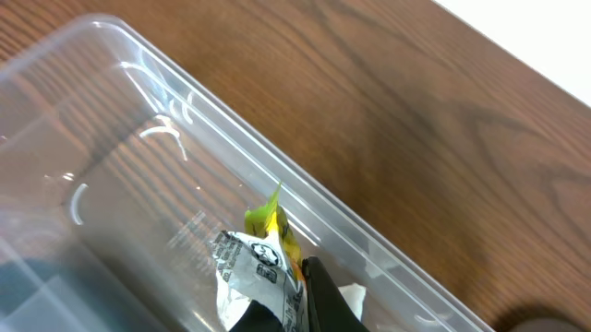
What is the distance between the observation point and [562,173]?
27.4 cm

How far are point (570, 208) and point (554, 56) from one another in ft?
0.473

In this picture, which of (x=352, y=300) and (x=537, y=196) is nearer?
(x=352, y=300)

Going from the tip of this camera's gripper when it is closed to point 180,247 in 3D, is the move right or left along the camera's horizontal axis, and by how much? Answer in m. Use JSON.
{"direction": "left", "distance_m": 0.088}

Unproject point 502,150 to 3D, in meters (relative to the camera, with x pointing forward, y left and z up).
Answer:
(0.276, -0.190, 0.015)

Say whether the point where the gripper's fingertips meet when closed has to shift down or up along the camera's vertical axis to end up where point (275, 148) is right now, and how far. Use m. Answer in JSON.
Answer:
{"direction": "up", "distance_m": 0.043}

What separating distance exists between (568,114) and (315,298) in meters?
0.359

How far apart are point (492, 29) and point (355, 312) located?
304 mm

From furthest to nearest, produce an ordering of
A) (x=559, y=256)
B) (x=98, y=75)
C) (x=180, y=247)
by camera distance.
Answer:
1. (x=559, y=256)
2. (x=180, y=247)
3. (x=98, y=75)

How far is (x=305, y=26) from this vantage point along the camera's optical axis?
0.984 feet

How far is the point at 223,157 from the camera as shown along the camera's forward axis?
0.816ft

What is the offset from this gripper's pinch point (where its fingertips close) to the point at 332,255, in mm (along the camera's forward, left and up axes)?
(137, -28, -35)

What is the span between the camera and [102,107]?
252 mm

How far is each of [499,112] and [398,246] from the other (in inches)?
6.75

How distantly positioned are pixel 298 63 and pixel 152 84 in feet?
0.446

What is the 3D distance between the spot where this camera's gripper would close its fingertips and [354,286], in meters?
0.140

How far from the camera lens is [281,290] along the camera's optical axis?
71 millimetres

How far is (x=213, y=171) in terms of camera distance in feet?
0.805

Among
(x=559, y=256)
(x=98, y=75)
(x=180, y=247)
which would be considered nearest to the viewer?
(x=98, y=75)

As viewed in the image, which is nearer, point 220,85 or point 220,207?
point 220,207

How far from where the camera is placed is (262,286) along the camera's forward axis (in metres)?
0.069

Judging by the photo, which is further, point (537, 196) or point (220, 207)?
point (537, 196)

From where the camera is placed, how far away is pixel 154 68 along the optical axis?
174 mm

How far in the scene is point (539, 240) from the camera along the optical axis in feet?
0.828

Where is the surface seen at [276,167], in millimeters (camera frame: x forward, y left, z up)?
(157, 11, 0)

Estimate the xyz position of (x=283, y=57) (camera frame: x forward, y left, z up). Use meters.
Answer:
(0.286, 0.014, 0.104)

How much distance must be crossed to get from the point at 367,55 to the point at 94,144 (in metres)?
0.257
